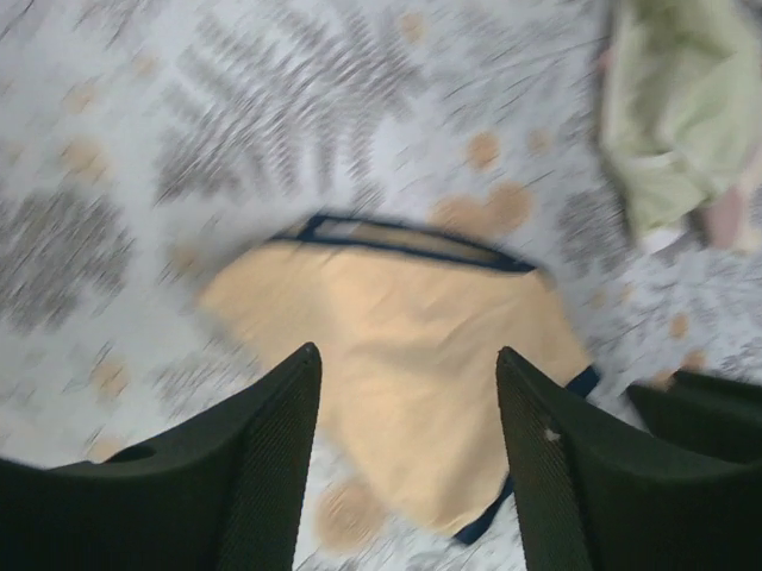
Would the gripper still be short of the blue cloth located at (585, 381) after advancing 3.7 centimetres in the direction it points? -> yes
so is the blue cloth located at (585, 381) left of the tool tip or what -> no
